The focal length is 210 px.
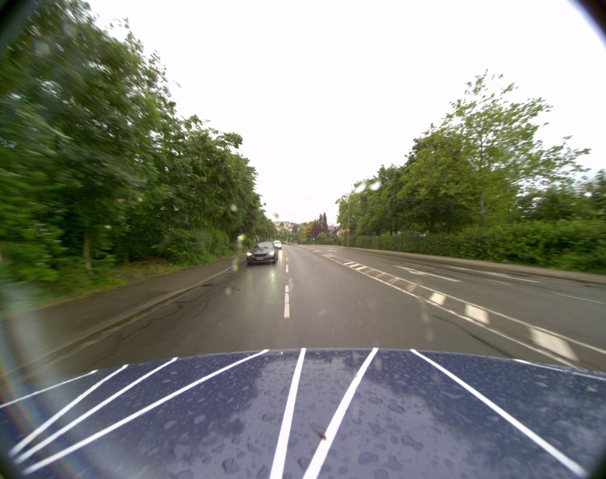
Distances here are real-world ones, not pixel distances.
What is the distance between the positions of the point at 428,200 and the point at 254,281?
17.3m

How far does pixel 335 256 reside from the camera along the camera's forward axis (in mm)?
19831

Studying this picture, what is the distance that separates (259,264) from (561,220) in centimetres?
1765

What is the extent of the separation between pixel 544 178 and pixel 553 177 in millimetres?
569

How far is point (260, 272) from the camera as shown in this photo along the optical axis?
36.4 feet

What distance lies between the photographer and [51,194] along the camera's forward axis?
176 inches

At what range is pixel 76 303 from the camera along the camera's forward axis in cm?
546

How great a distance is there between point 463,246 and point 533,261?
420 centimetres

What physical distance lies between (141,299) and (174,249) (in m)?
6.23

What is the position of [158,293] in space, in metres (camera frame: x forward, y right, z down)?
(6.78, -4.64, 1.63)

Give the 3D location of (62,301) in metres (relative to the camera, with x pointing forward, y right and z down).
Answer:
(5.39, -6.14, 1.50)

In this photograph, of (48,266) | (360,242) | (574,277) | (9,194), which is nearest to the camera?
(9,194)

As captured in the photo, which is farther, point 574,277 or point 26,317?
point 574,277

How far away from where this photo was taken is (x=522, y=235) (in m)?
11.8

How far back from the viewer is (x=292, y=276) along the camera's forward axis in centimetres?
961

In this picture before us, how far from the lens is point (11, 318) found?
4291 mm

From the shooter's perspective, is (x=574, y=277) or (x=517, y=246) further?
(x=517, y=246)

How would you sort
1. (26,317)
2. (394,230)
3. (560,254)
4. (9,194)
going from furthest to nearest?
(394,230) → (560,254) → (26,317) → (9,194)

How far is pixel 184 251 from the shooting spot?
12580mm

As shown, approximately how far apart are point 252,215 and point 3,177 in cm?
2122

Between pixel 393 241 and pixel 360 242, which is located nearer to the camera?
pixel 393 241

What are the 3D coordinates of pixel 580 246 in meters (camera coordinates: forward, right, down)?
(9.44, 12.26, 0.20)

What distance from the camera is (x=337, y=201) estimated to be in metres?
46.9
